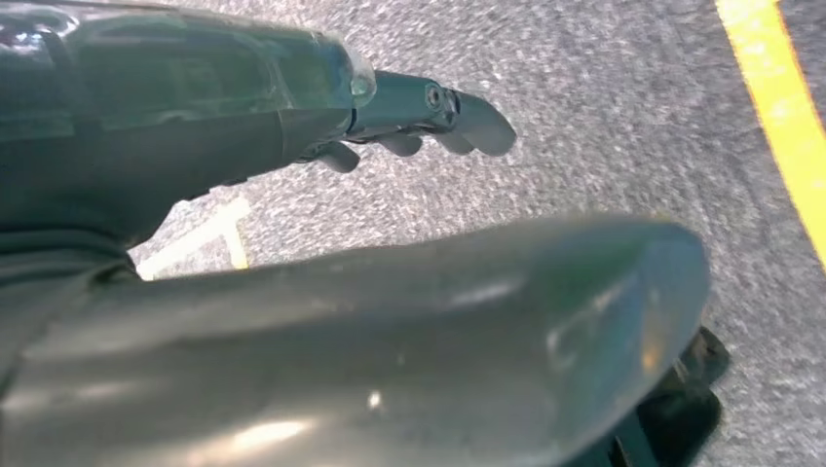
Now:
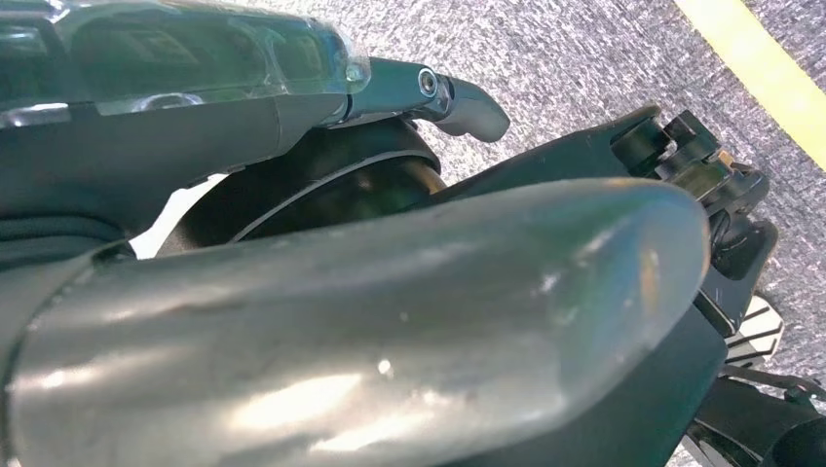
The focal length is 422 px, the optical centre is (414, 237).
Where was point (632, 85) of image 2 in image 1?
[666, 117]
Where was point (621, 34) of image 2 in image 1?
[673, 64]
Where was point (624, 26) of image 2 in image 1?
[678, 56]
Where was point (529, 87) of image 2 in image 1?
[565, 90]
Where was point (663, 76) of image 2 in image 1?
[699, 118]
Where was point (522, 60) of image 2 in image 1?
[566, 61]
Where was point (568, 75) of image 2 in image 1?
[607, 89]
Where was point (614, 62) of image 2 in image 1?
[655, 90]
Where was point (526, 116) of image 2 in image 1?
[554, 118]
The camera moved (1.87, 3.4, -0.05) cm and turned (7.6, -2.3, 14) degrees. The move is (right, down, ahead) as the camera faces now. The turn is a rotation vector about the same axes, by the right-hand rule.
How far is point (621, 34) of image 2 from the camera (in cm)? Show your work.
Same point in image 1: (673, 64)
Lens distortion: small
Corrected for the turn = (673, 64) rotated by (-7.6, 2.3, -14) degrees = (640, 66)
Parallax in y = 66 - 34 = 32 px
Pixels from centre = 66 - 237 = -171 px
Depth = (focal length × move down - pixels from centre × move ahead) / parallax = (422 × 3.4 - (-171) × (-0.05)) / 32 = (1434.8 - 8.55) / 32 = 1426.25 / 32 = 44.6 cm
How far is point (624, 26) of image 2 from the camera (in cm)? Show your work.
Same point in image 1: (678, 56)
Lens distortion: small
Corrected for the turn = (678, 56) rotated by (-7.6, 2.3, -14) degrees = (643, 58)
Parallax in y = 58 - 26 = 32 px
Pixels from centre = 58 - 237 = -179 px
Depth = (focal length × move down - pixels from centre × move ahead) / parallax = (422 × 3.4 - (-179) × (-0.05)) / 32 = (1434.8 - 8.95) / 32 = 1425.85 / 32 = 44.6 cm
